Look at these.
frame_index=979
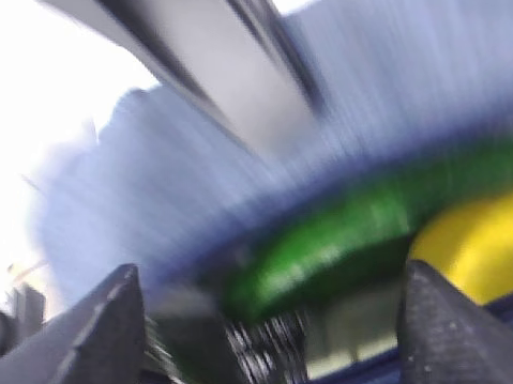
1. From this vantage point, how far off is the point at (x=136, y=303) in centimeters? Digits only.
11.2
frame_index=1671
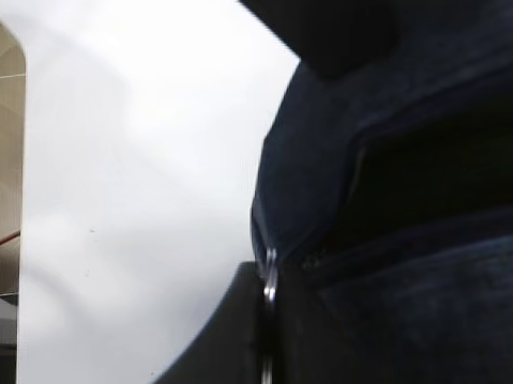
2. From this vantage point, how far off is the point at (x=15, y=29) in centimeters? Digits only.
36.5
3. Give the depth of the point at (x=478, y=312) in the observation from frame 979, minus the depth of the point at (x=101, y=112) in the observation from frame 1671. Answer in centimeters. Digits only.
-24.2
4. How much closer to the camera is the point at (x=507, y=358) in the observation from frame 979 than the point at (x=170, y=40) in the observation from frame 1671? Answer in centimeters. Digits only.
28.5
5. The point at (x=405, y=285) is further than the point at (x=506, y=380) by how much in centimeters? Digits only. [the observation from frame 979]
3.8
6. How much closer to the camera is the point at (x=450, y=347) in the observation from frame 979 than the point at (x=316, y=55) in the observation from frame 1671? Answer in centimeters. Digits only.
5.3
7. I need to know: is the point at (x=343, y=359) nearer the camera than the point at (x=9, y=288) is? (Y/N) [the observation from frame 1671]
Y
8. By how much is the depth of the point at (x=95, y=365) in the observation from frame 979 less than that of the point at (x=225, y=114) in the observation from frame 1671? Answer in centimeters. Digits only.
24.5
